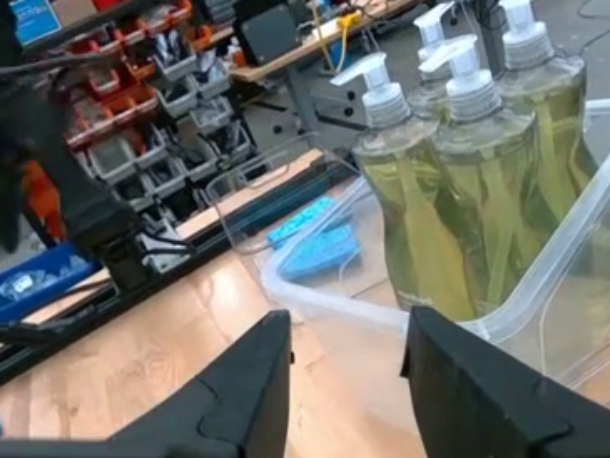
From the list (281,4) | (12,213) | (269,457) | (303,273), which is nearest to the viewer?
(269,457)

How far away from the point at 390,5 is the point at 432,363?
271.2 cm

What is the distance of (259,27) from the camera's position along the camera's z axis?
8.635 ft

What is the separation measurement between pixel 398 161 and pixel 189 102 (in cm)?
263.6

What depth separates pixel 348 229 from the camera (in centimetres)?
42.8

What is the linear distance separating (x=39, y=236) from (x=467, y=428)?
3.591m

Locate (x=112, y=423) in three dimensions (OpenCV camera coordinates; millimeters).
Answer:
(-198, 200, 543)

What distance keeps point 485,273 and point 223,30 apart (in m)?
2.822

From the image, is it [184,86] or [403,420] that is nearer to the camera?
[403,420]

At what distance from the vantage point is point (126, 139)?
272.6 centimetres

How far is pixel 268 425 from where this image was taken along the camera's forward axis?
0.240 ft

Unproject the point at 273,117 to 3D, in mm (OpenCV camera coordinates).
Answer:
(-236, -813, 3963)

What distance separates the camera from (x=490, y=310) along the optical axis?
0.362m

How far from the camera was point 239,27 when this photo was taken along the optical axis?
2.623 meters

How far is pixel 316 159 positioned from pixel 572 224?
62.4 centimetres

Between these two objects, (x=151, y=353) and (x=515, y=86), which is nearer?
(x=515, y=86)

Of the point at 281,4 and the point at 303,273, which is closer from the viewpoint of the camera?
the point at 303,273

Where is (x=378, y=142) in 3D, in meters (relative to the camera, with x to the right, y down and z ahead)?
(0.048, -0.056, 0.356)

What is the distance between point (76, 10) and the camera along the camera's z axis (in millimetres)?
2426

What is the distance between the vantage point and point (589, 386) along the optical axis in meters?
0.370

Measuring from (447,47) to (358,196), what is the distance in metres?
0.154

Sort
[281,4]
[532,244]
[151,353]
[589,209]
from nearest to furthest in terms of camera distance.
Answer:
1. [589,209]
2. [532,244]
3. [151,353]
4. [281,4]

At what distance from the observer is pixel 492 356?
81 millimetres
